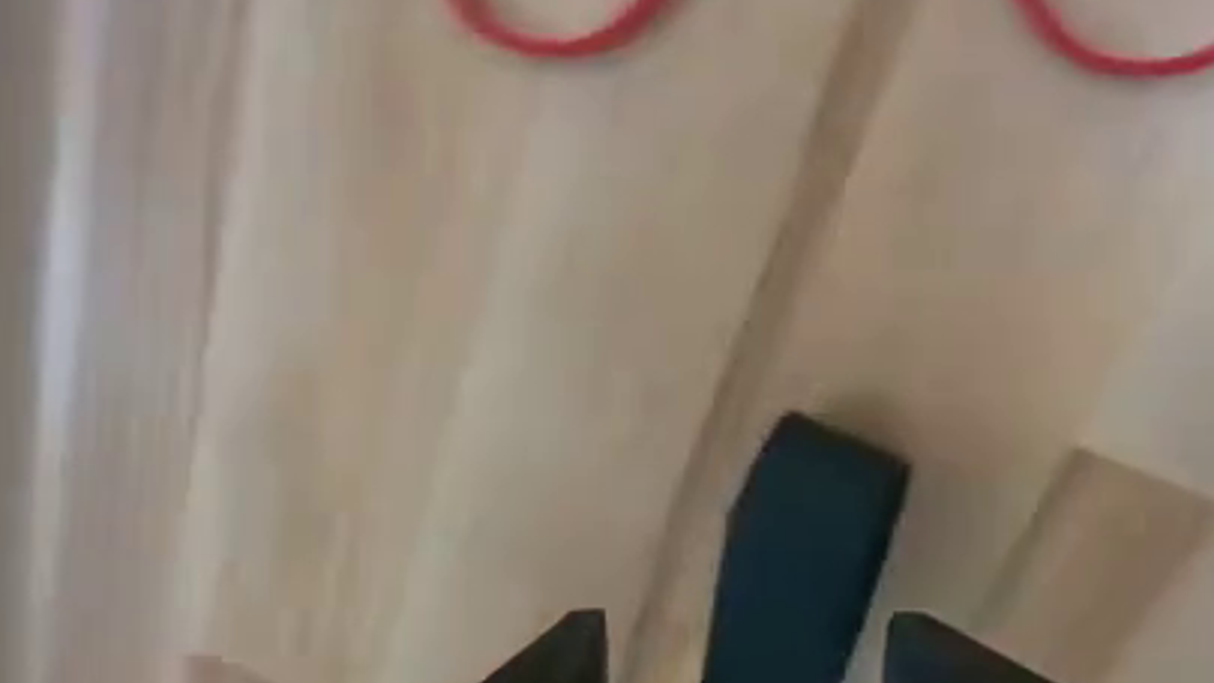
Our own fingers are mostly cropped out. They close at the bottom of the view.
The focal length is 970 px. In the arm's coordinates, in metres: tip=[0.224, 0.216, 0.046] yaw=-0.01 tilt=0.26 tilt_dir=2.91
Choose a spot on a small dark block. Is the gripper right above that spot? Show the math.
Small dark block: at (801, 588)
Spot straight below the gripper: (784, 569)
Offset right in the picture ≈ 0.002 m
Offset up in the picture ≈ -0.003 m
Picture right, in the arm's axes = (cos(yaw), sin(yaw)) = (cos(-0.01), sin(-0.01)) = (1.000, -0.010)
Picture up, in the arm's axes = (-sin(yaw), cos(yaw)) = (0.010, 1.000)
Move = offset right * picture right + offset up * picture up = 0.002 * (1.000, -0.010) + (-0.003) * (0.010, 1.000) = (0.002, -0.003) m
Goal = tip + move = (0.224, 0.216) + (0.002, -0.003) = (0.226, 0.213) m
Distance to move = sqrt(0.002^2 + (-0.003)^2) = 0.004 m
Lined up (within 0.02 m)? 0.004 < 0.02, so yes
